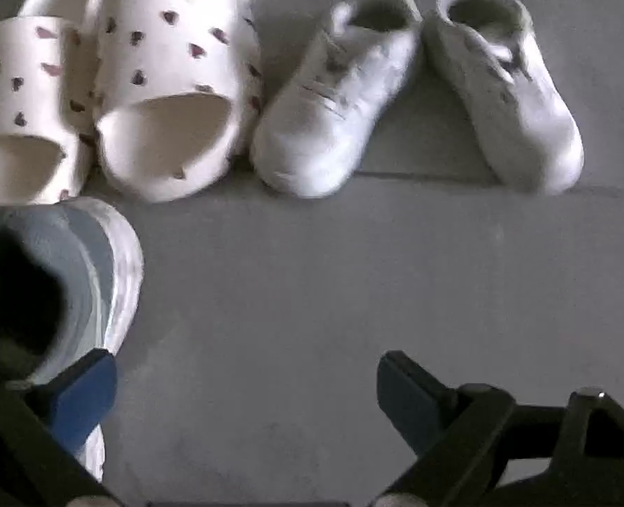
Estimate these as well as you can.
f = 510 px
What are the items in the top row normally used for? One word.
Walking

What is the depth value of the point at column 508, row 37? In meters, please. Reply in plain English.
Roughly 0.289 metres from the viewpoint.

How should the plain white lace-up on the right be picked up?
Grip it gently by the rim of its opening and lift it straight up.

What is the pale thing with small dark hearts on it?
It is an open-toed slipper, one of a pair.

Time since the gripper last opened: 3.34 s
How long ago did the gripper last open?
3.34 seconds ago

